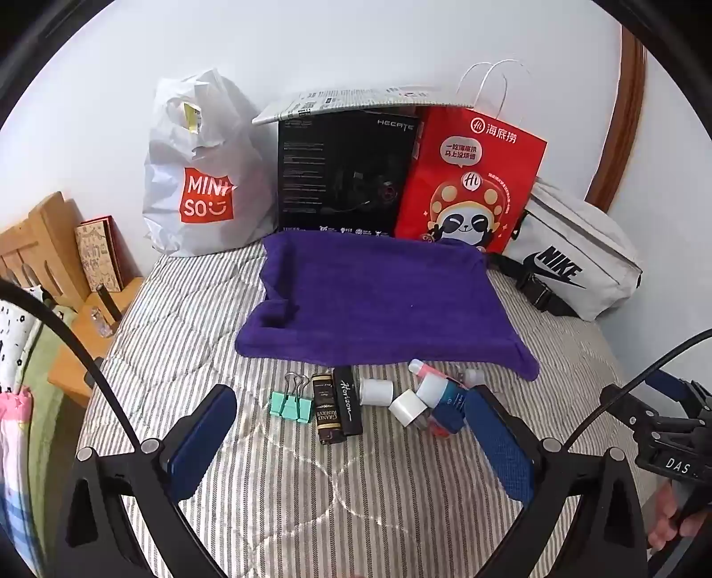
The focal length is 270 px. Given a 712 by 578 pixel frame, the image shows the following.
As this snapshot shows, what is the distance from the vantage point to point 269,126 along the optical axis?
0.36 meters

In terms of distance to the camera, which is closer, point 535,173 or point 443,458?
point 443,458

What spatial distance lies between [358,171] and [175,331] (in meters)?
0.36

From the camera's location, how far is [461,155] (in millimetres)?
359

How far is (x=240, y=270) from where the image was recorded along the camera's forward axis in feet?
1.34

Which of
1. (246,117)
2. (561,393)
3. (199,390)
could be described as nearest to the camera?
(199,390)

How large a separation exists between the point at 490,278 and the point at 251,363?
435mm

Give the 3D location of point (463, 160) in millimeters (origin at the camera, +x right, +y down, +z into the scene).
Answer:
(179, -238, 365)

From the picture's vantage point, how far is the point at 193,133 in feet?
0.76

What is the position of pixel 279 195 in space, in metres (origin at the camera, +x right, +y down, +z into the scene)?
(-0.119, -0.188, 0.417)

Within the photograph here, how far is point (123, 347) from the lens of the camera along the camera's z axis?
11.04 inches

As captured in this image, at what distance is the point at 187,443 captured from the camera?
65 millimetres

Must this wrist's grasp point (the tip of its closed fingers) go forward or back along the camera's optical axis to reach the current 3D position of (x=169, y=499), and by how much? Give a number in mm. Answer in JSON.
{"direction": "back", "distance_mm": 88}

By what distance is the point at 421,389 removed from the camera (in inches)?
10.66

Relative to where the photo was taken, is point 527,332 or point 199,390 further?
point 527,332

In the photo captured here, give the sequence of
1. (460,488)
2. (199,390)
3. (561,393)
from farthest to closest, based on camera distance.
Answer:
(561,393)
(199,390)
(460,488)

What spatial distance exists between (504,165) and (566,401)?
393 millimetres

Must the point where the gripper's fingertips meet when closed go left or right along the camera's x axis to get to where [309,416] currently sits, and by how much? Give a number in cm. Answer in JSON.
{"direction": "left", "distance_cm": 4.3}

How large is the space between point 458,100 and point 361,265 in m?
0.29

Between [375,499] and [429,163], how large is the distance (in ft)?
1.47

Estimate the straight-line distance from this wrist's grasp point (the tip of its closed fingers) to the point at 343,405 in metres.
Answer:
0.15

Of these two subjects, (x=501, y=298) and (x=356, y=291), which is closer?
(x=356, y=291)

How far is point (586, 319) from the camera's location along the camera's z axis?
421mm

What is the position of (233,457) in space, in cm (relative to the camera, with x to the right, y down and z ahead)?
(-11.7, 14.8, 22.3)

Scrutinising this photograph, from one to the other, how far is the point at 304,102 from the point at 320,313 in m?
0.31

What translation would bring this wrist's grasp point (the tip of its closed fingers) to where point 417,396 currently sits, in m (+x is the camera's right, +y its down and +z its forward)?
(0.070, 0.058, 0.142)

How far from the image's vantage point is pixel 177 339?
306 millimetres
